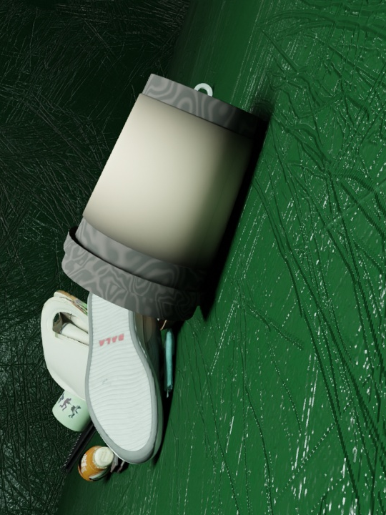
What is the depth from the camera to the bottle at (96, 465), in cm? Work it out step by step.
Opposite edges: (79, 463), (112, 463)
True span parallel to the image plane ≈ 6.2 cm
Span in the image = 112 - 79 = 33 px
Focal length ≈ 660 px
Distance from the camera = focal length * true span / span in the image = 660 * 6.2 / 33 = 124.0 cm
